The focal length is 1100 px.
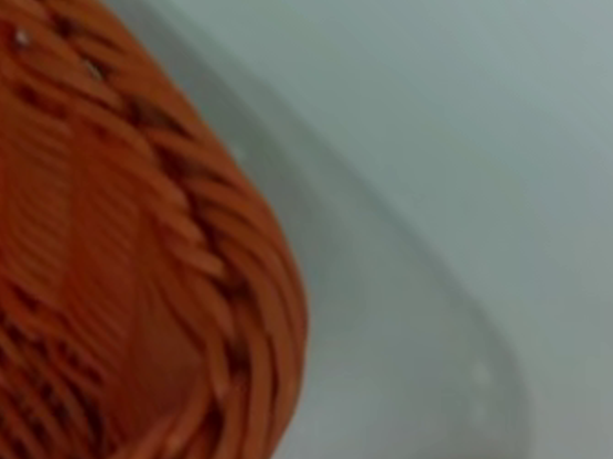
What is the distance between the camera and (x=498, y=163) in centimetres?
26.7

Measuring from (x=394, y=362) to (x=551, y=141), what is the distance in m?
0.066

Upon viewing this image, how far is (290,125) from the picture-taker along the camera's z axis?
0.901 feet

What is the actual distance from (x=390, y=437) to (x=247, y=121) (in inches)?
3.33

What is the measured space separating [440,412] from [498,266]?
0.036 meters

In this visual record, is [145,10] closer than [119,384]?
No

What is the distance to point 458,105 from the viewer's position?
0.898ft

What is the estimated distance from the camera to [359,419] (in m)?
0.245

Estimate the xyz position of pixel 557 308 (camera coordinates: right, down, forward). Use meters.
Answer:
(0.055, 0.017, 0.252)

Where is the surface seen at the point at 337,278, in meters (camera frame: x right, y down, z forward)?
(0.007, 0.011, 0.258)

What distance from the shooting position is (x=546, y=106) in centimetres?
27.2

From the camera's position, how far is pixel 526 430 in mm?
242

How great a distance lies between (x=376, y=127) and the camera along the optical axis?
0.895 feet

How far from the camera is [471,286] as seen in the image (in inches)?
10.05

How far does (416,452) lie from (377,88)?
0.294 feet

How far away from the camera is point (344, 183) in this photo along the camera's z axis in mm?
267

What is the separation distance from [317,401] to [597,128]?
93 millimetres

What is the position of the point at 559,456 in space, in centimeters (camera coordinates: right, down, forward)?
(5.2, 4.7, 23.9)

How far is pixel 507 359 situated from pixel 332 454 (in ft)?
0.142
